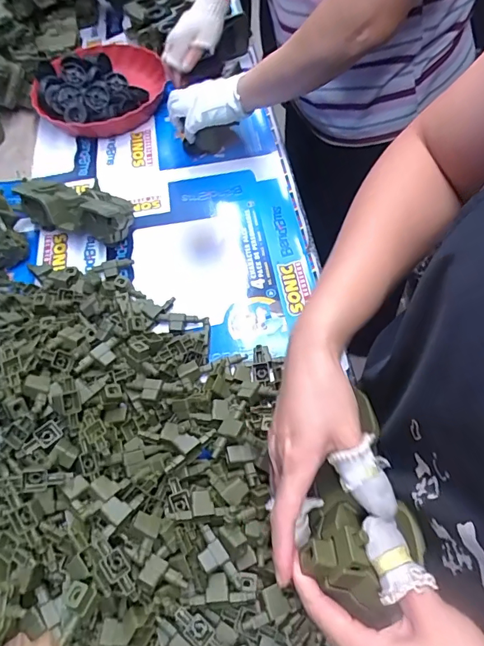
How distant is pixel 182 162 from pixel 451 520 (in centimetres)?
66.8

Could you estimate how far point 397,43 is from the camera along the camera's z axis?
591 millimetres

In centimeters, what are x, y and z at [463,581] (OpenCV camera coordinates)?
(12.6, 14.7, 25.4)

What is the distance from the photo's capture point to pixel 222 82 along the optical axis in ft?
2.25

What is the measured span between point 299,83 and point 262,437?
1.440ft

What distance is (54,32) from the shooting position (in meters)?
0.87

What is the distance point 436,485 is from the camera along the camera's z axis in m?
0.27

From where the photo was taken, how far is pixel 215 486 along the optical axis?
45.0 centimetres

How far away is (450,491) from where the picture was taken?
0.25 m

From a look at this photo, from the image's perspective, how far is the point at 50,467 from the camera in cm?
42.7

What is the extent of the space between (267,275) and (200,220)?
158mm

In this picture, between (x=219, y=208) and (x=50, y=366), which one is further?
(x=219, y=208)

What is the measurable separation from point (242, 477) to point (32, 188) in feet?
1.62

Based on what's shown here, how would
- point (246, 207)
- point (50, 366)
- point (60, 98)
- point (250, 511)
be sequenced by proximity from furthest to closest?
1. point (60, 98)
2. point (246, 207)
3. point (50, 366)
4. point (250, 511)

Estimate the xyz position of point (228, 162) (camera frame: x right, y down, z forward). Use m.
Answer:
(-0.022, -0.271, 0.756)

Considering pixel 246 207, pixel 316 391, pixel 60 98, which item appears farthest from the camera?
pixel 60 98

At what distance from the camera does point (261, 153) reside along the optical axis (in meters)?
0.75

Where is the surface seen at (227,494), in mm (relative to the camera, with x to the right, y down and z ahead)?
(-15, 171, 446)

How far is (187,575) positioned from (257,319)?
311 millimetres

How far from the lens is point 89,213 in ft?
2.04

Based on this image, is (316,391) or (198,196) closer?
(316,391)

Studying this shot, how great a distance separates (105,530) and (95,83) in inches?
29.69

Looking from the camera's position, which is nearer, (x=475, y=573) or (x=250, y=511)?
(x=475, y=573)
